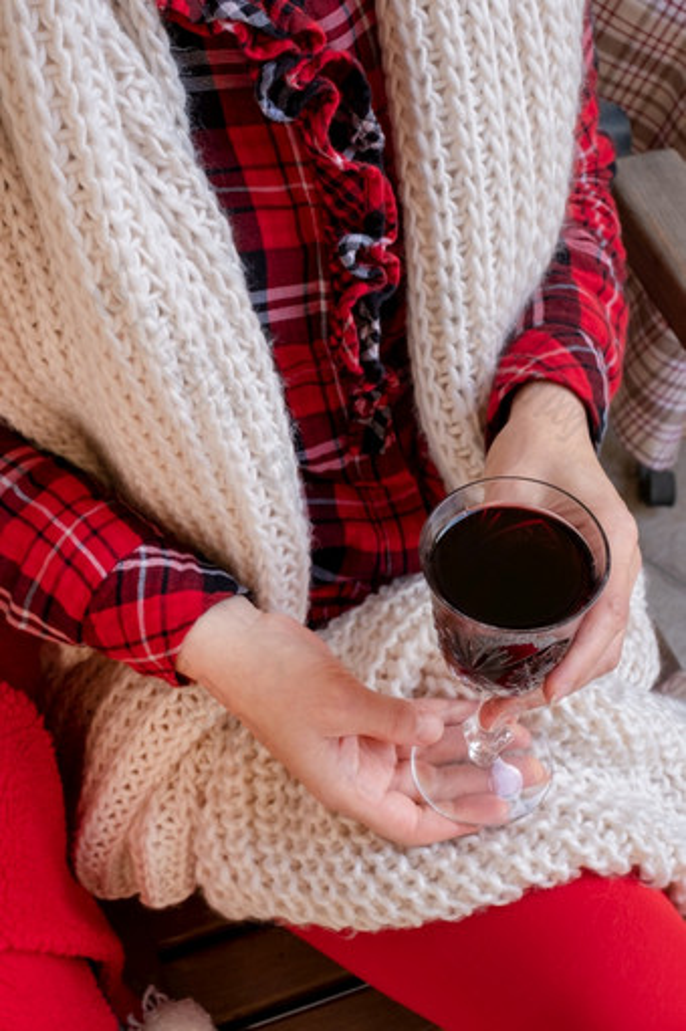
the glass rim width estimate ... 8.7 cm
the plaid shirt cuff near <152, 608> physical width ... 7.3 cm
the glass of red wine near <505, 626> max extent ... 16.3 cm
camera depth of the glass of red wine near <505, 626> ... 69.6 cm
